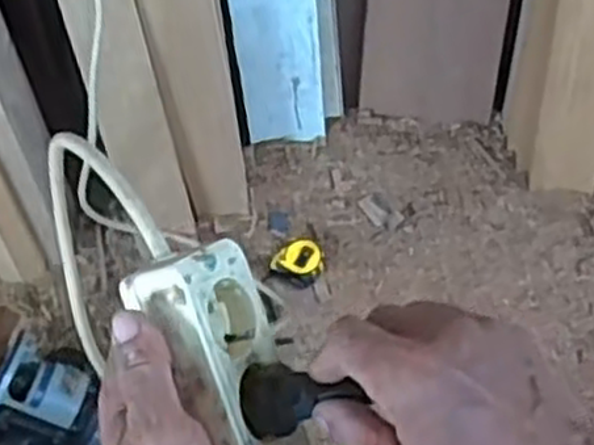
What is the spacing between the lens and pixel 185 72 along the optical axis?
1.258 metres

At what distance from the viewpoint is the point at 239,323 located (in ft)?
1.576

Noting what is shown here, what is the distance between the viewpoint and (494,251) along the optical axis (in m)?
1.436

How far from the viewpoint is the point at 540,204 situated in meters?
1.452

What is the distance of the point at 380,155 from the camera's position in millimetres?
1509

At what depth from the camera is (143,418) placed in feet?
1.351

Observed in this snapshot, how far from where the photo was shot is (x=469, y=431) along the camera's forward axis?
37.6cm

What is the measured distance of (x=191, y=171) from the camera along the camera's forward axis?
1.370 metres
